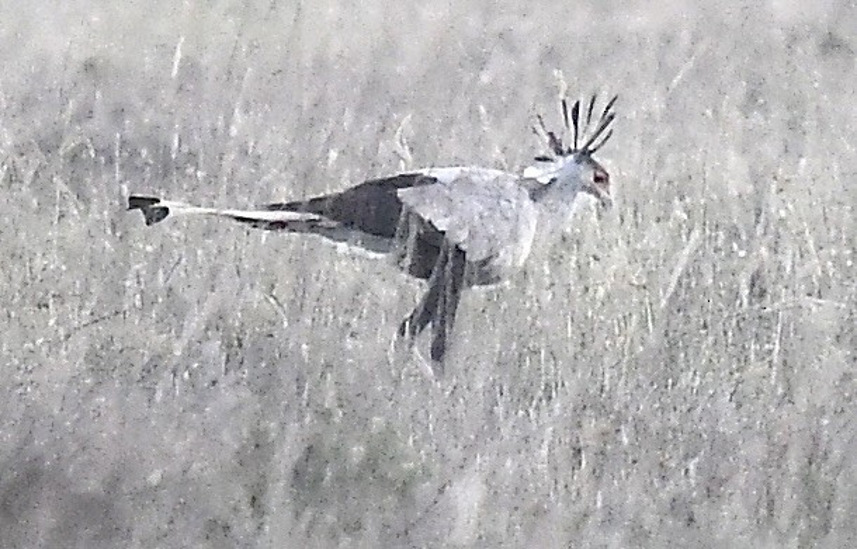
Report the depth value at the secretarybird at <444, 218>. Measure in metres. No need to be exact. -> 4.44 m
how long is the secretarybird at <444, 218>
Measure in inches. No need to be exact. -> 49 in
